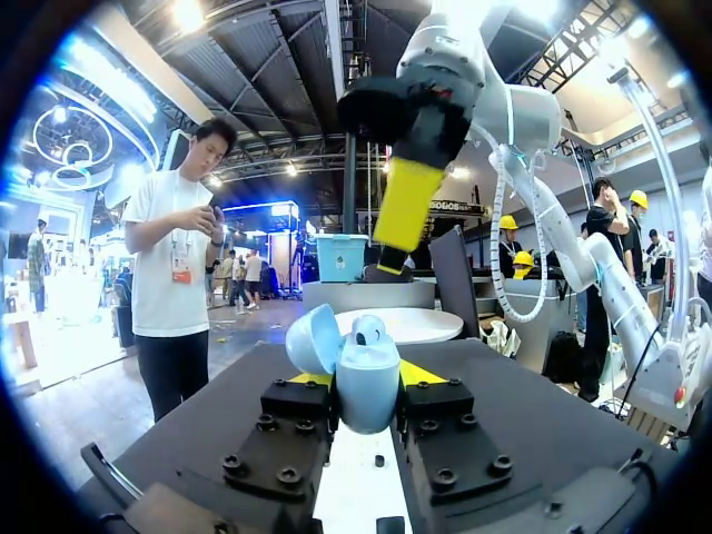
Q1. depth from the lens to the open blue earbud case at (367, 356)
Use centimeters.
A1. Looks like 9.8 cm.

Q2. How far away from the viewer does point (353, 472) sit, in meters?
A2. 0.180 m.

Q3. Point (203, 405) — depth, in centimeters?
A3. Its depth is about 27.1 cm.

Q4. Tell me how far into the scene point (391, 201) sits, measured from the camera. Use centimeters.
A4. About 13.4 cm from the camera.

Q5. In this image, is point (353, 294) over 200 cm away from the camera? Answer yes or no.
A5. no

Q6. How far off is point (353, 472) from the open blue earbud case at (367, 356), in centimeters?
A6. Around 19.3 cm.

